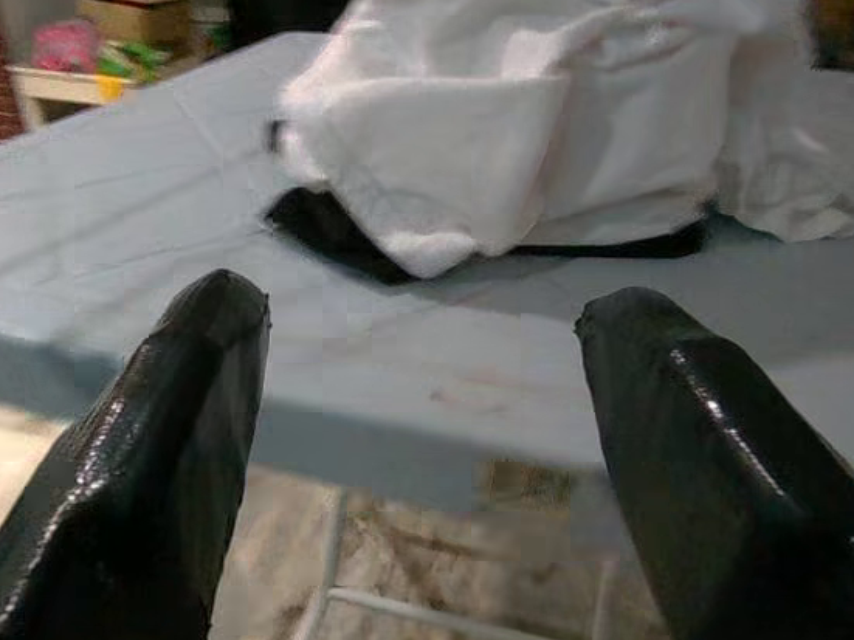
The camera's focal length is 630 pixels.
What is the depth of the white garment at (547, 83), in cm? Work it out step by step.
True size ~ 23.4 cm
Edge pixels: (282, 110), (805, 58)
Apparent size = sqrt((805 - 282)**2 + (110 - 58)**2) = 526 px
Distance from the camera = focal length * true size / apparent size = 630 * 23.4 / 526 = 28.0 cm
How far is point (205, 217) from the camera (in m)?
0.336
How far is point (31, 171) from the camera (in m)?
0.389
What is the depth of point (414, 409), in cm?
21.2
